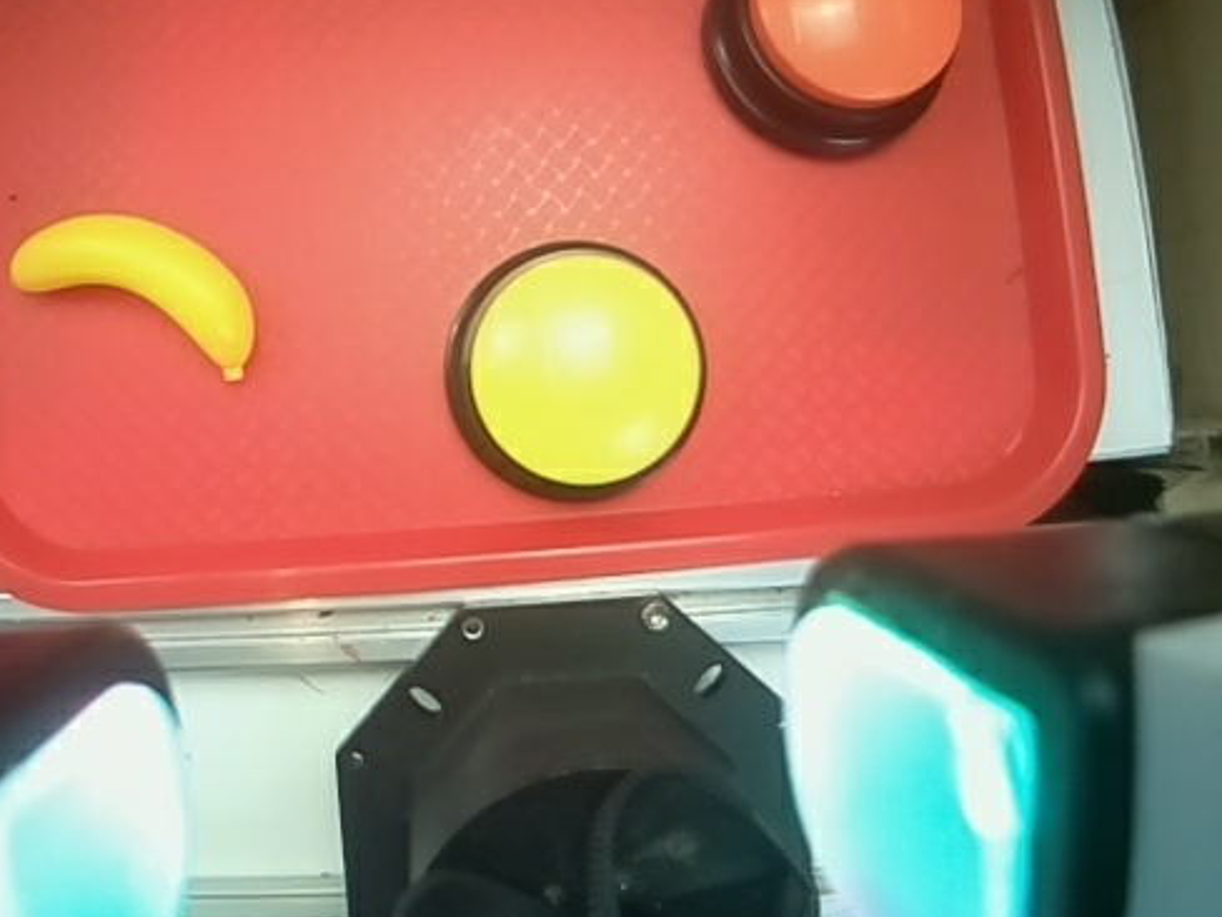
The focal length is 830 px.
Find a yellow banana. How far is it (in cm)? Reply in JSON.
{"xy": [141, 284], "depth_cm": 27.4}
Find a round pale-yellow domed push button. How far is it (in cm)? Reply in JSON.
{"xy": [577, 362], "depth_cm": 26.1}
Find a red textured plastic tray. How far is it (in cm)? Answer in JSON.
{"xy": [494, 96], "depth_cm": 29.6}
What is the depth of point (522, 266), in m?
0.268
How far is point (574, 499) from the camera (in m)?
0.287
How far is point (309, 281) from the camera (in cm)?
29.1
